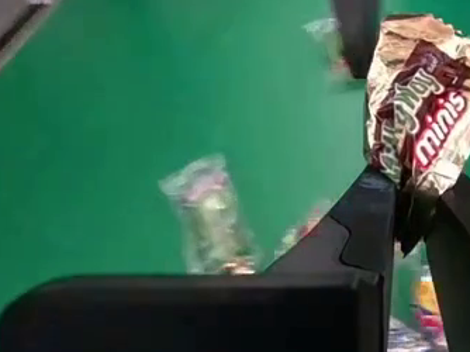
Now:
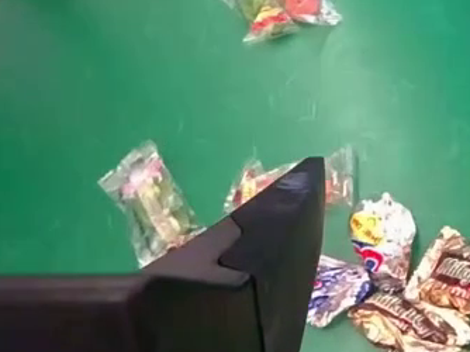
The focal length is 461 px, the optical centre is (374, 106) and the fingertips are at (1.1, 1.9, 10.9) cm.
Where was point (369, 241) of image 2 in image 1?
[432, 309]
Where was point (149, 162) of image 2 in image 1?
[215, 174]
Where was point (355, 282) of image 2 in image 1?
[414, 349]
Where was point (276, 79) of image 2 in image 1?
[351, 123]
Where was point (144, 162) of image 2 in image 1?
[209, 173]
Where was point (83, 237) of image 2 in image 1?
[133, 241]
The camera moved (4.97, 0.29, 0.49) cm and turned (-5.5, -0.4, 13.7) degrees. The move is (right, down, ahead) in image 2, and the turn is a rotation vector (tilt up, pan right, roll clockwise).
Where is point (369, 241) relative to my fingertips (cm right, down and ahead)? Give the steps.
In image 1: (432, 309)
Lens distortion: small
Corrected for the turn = (432, 309) rotated by (5.5, 0.4, -13.7) degrees = (473, 240)
Parallax in x = 473 - 369 = 104 px
Pixels from centre = 473 - 374 = 99 px
Depth = (focal length · move right - pixels from centre · move ahead) / parallax = (461 · 4.97 - 99 · 0.49) / 104 = (2291.17 - 48.51) / 104 = 2242.66 / 104 = 21.6 cm
Right of the camera = (x - centre x) · depth / focal length = (369 - 374) · 21.6 / 461 = -0.2 cm
Down from the camera = (y - centre y) · depth / focal length = (241 - 106) · 21.6 / 461 = 6.3 cm
Offset = (right, down, depth) - fingertips = (-0.2, 6.3, 21.6) - (1.1, 1.9, 10.9) = (-1.3, 4.4, 10.7) cm
Between the fingers? no
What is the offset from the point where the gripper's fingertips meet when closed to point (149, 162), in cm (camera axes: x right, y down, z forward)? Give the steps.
In image 1: (215, 174)
Lens distortion: small
Corrected for the turn = (215, 174) rotated by (5.5, 0.4, -13.7) degrees = (236, 164)
Parallax in x = 236 - 149 = 87 px
Pixels from centre = 236 - 374 = -138 px
Depth = (focal length · move right - pixels from centre · move ahead) / parallax = (461 · 4.97 - (-138) · 0.49) / 87 = (2291.17 - (-67.62)) / 87 = 2358.79 / 87 = 27.1 cm
Right of the camera = (x - centre x) · depth / focal length = (149 - 374) · 27.1 / 461 = -13.2 cm
Down from the camera = (y - centre y) · depth / focal length = (162 - 106) · 27.1 / 461 = 3.3 cm
Offset = (right, down, depth) - fingertips = (-13.2, 3.3, 27.1) - (1.1, 1.9, 10.9) = (-14.3, 1.4, 16.2) cm
Between the fingers? no
